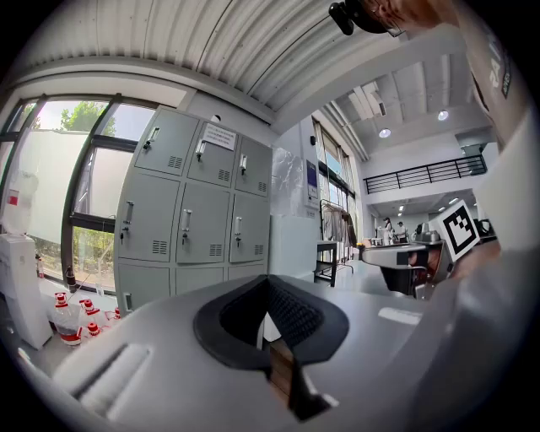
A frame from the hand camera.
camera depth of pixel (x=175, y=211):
0.56 metres
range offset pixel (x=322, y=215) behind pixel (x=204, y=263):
1.73 metres
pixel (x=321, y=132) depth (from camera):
3.88 metres
